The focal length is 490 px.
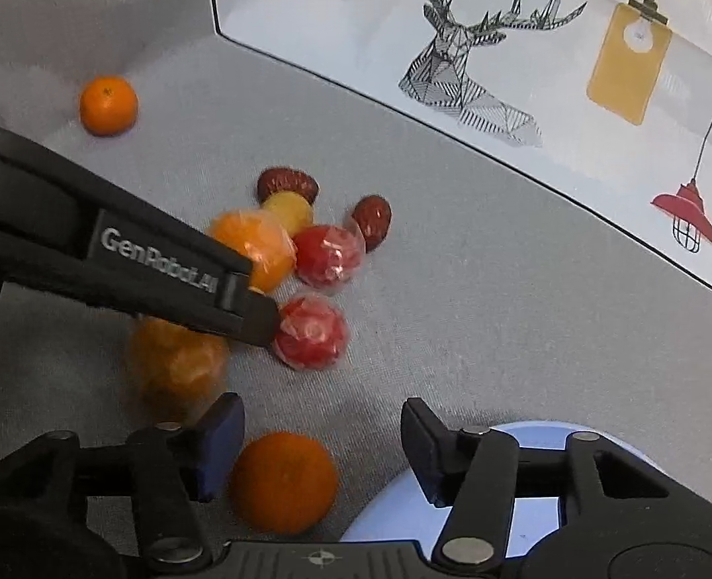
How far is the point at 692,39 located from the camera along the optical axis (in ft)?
1.119

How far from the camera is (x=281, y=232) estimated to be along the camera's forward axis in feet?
0.710

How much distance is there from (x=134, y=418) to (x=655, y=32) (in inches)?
19.64

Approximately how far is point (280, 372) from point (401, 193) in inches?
5.60

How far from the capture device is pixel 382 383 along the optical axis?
21.5 centimetres

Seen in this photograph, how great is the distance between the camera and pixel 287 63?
0.363 metres

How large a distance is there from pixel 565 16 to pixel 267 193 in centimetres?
33.5

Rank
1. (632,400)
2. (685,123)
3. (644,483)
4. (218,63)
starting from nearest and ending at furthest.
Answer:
(644,483) → (632,400) → (218,63) → (685,123)

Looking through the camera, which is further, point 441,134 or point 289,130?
point 441,134

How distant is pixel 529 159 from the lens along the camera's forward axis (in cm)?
35.7

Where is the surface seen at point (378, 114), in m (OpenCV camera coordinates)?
(0.018, -0.127, 0.346)

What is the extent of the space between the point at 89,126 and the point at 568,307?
308 millimetres

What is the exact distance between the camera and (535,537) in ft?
0.536

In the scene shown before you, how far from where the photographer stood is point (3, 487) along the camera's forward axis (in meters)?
0.064

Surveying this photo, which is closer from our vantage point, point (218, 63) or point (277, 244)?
point (277, 244)

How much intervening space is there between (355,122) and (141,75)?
0.513 feet

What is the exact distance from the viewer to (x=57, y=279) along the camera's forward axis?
7.5cm

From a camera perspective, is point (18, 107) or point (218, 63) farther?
point (218, 63)

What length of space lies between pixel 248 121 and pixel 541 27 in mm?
282

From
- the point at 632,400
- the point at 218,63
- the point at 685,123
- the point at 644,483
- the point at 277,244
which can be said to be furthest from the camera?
the point at 685,123

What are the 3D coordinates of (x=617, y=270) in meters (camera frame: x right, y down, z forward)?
(0.180, -0.013, 0.307)

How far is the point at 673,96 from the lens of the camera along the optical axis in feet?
1.194

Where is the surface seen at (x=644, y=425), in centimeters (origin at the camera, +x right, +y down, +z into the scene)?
(16.0, 7.4, 23.3)
